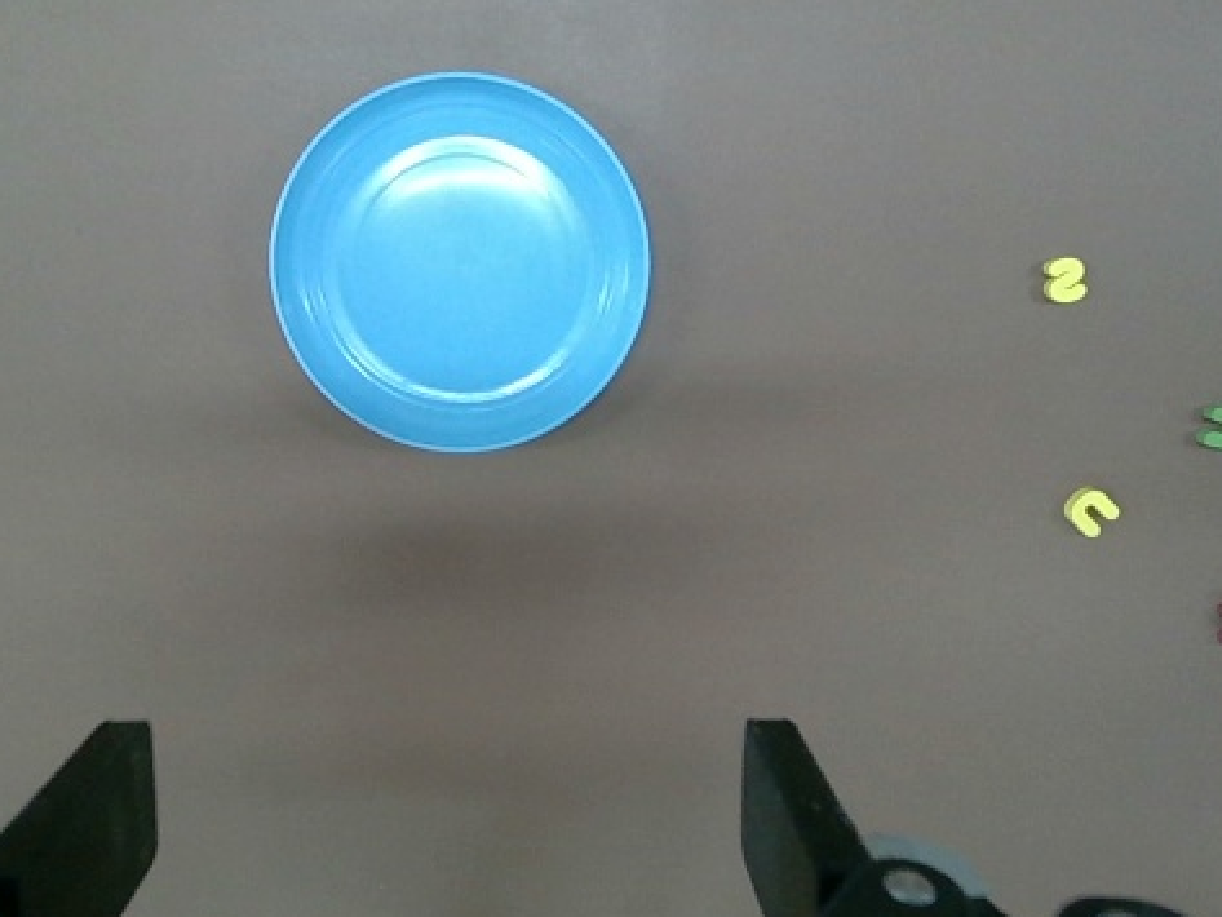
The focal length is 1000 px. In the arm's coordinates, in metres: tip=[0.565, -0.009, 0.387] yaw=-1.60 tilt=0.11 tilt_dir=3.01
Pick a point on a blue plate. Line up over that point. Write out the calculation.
Blue plate: at (458, 236)
Spot straight below the gripper: (503, 340)
Gap right in the image ≈ -0.023 m
Gap up in the image ≈ 0.056 m
Image right, in the arm's axes = (cos(yaw), sin(yaw)) = (cos(-1.60), sin(-1.60)) = (-0.029, -1.000)
Image up, in the arm's axes = (-sin(yaw), cos(yaw)) = (1.000, -0.029)
Move = gap right × image right + gap up × image up = -0.023 × (-0.029, -1.000) + 0.056 × (1.000, -0.029) = (0.057, 0.021) m
New position = tip + move = (0.565, -0.009) + (0.057, 0.021) = (0.622, 0.012) m
Distance to move = √(0.057² + 0.021²) = 0.061 m
Lined up to begin with (within 0.02 m)? 0.061 ≥ 0.02, so no
